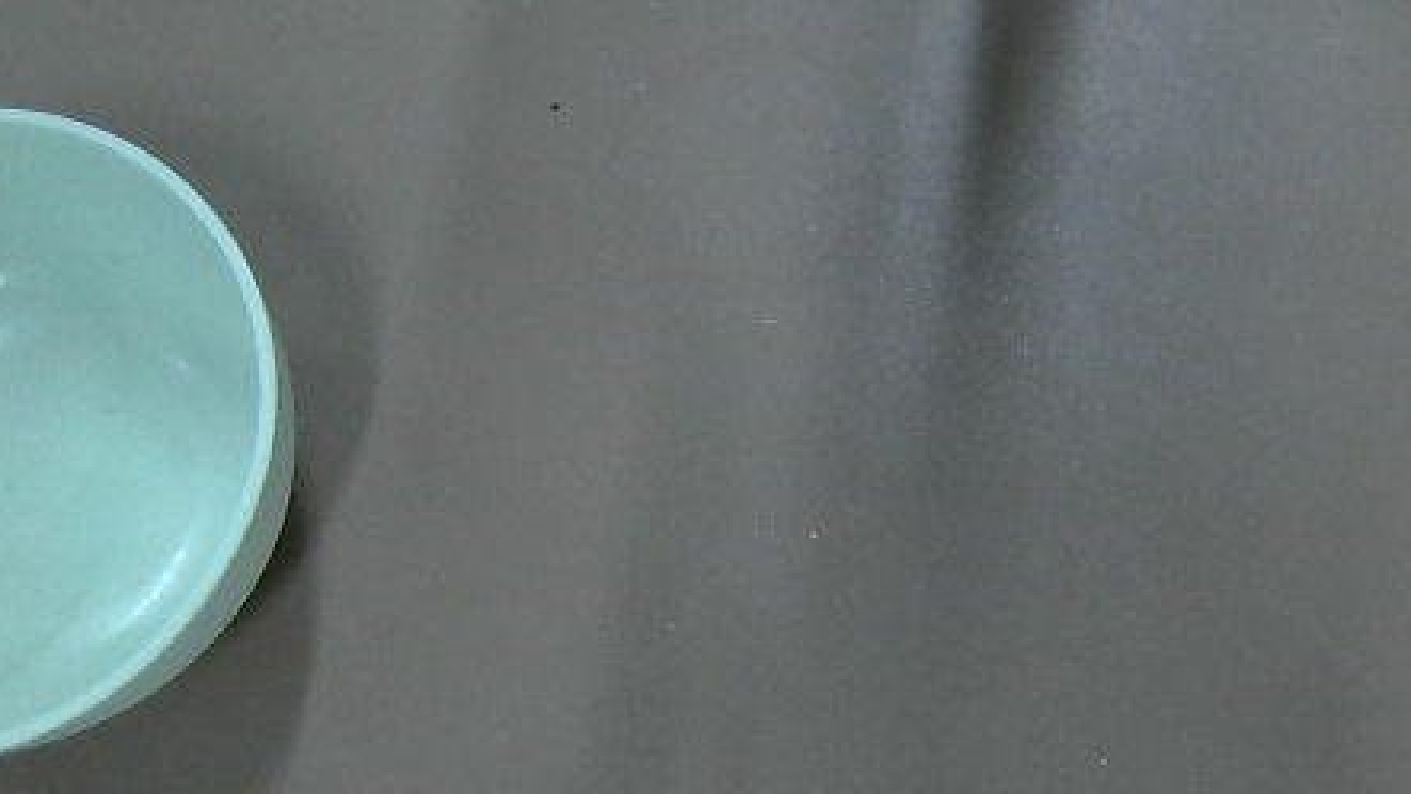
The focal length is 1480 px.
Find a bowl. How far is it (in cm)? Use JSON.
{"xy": [23, 433], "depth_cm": 33.9}
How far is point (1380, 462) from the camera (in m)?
0.339
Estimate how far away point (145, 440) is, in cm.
34.0
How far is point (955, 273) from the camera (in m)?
0.350
